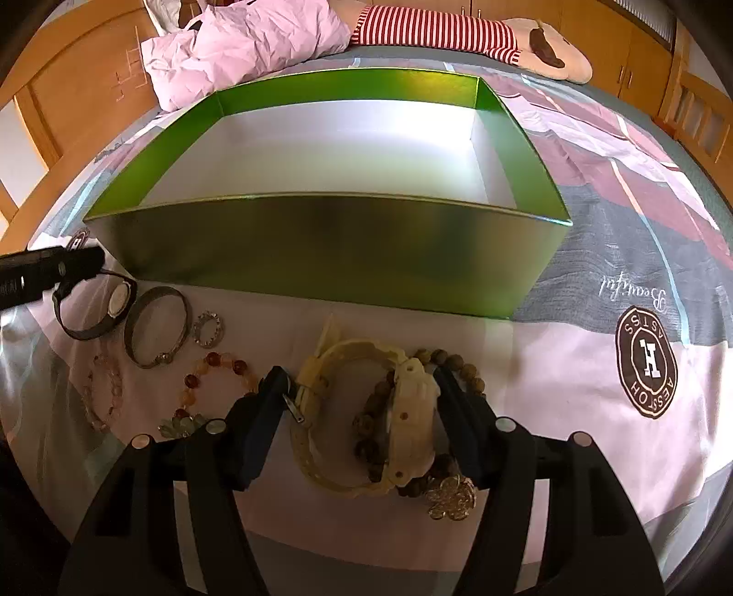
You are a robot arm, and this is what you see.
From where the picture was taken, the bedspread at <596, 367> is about 117 mm away.
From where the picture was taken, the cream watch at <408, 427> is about 84 mm away.
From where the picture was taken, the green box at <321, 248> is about 113 mm away.
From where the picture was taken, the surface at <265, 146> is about 252 mm away.
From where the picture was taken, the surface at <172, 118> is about 390 mm away.
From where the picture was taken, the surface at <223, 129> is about 247 mm away.
